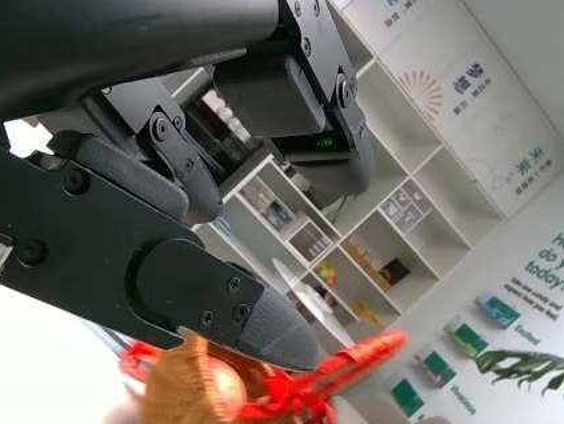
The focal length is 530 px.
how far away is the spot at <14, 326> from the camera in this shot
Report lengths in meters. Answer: 0.41 m
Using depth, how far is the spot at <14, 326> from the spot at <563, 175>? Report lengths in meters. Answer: 4.27 m
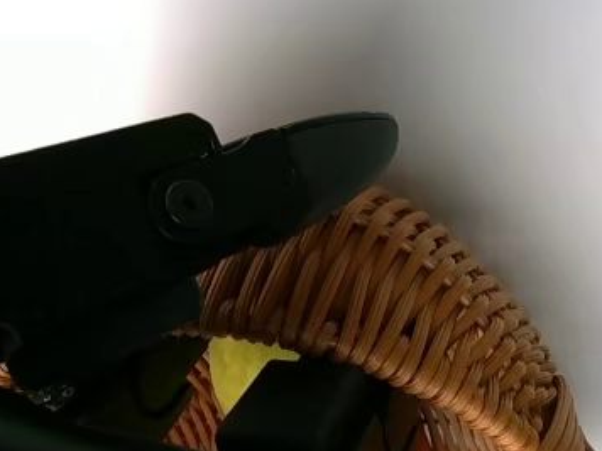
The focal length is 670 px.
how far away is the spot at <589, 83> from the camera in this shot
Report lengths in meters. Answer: 0.14 m
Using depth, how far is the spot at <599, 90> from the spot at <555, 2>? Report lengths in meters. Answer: 0.02 m
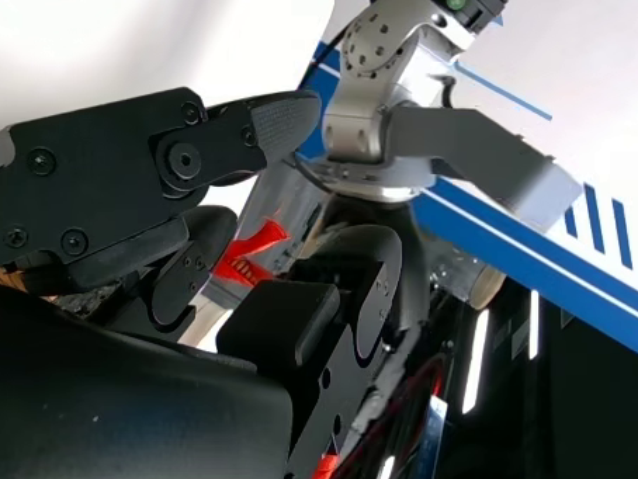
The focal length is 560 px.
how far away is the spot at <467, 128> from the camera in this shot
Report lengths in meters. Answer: 0.28 m
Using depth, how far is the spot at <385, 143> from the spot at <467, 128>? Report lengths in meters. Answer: 0.05 m
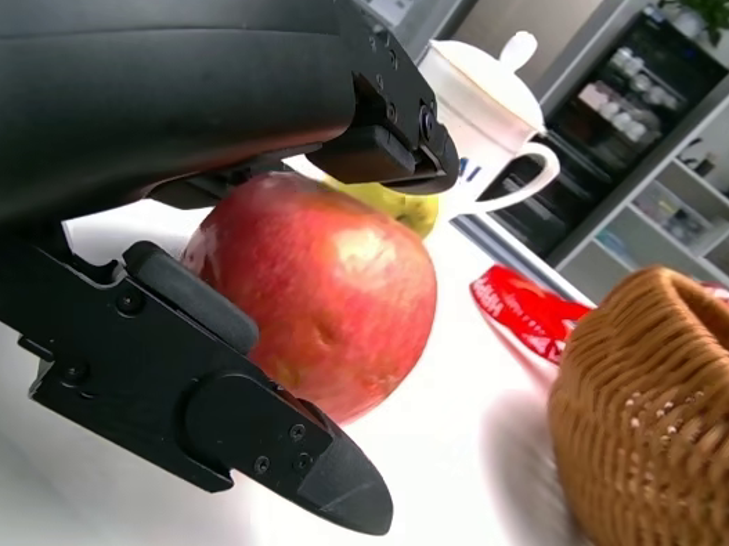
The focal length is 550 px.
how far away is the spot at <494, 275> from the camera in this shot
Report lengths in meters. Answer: 0.35 m
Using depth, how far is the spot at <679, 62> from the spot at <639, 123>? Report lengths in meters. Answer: 0.36 m
